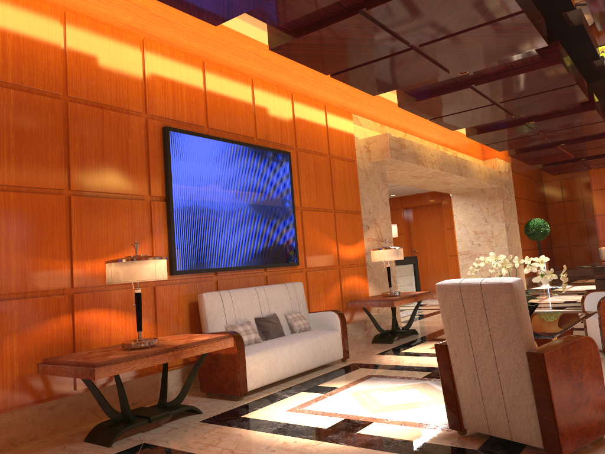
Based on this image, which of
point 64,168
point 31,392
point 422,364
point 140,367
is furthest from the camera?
point 422,364

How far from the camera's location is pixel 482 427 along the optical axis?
308cm

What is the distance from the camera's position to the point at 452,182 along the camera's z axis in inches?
472

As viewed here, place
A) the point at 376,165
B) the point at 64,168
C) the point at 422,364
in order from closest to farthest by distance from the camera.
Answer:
the point at 64,168 < the point at 422,364 < the point at 376,165

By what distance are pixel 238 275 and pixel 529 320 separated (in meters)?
3.53

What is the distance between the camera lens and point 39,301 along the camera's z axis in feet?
13.0

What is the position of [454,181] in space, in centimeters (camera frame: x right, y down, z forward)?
(341, -56, 1174)

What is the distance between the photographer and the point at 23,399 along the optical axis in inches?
149

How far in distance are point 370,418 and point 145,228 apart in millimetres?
2590

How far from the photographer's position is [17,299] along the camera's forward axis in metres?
3.87

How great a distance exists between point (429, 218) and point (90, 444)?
45.3ft

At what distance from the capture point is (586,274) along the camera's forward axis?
18304 millimetres

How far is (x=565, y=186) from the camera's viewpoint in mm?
18802

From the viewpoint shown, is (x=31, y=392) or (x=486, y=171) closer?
(x=31, y=392)

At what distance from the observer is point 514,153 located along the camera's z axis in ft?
39.7

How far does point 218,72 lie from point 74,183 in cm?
227

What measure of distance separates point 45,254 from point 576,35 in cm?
761

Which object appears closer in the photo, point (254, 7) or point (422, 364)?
point (254, 7)

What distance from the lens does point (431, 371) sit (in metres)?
5.11

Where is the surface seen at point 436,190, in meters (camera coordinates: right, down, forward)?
(3.33, -0.40, 13.04)

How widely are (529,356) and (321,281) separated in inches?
171

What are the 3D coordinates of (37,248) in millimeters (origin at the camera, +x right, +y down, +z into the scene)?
(-2034, 326, 4019)
